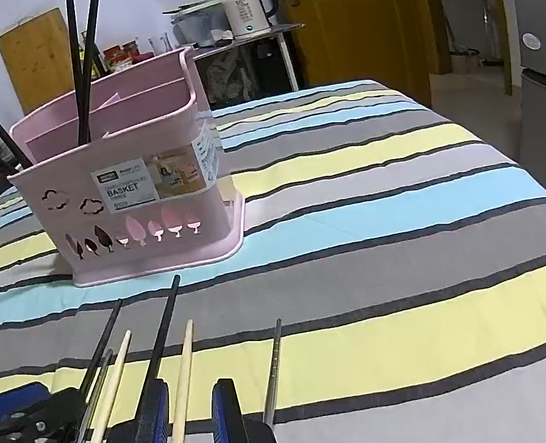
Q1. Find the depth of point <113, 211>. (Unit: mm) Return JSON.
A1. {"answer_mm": 243}

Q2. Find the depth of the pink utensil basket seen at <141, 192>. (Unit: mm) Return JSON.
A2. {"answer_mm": 236}

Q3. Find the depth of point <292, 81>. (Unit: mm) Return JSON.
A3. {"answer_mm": 1469}

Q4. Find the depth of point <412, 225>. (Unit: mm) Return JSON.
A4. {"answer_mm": 245}

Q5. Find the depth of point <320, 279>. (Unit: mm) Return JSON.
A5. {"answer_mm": 224}

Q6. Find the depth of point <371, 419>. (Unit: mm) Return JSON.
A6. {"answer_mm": 148}

